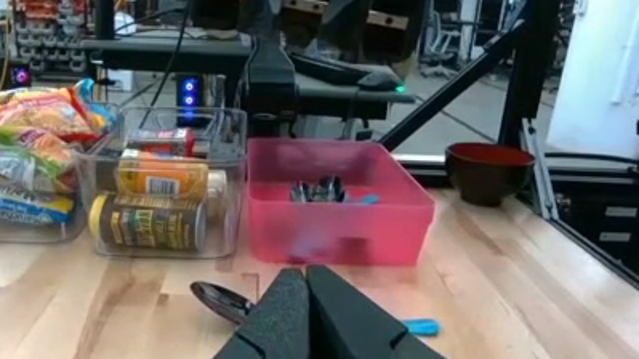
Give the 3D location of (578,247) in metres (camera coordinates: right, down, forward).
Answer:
(0.286, 0.077, 0.615)

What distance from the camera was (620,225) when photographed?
2.685ft

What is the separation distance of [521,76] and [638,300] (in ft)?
1.147

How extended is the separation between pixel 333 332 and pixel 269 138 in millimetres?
666

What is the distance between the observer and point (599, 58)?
3.560 m

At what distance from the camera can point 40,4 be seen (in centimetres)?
421.2

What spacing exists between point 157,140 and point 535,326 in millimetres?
451

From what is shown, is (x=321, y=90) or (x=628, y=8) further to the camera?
(x=628, y=8)

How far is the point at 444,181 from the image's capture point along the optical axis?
2.589 feet

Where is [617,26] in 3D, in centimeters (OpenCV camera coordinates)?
(180.8, -93.6, 346.0)

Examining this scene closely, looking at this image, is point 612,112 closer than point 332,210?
No

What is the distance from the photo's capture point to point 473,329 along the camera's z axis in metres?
0.436

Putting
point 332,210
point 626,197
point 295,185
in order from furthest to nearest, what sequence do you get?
point 626,197 > point 295,185 > point 332,210

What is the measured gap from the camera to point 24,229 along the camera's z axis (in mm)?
508

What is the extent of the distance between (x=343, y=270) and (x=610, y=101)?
3.508 meters

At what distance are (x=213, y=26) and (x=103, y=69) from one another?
94.6 centimetres

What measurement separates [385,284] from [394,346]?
43.4 centimetres

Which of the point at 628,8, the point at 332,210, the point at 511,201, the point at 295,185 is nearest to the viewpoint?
the point at 332,210

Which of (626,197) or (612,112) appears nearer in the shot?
(626,197)

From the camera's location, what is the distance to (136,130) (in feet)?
2.151

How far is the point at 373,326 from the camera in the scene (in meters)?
0.078

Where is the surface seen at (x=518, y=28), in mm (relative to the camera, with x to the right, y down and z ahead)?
(262, -202, 740)

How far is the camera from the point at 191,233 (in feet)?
1.630
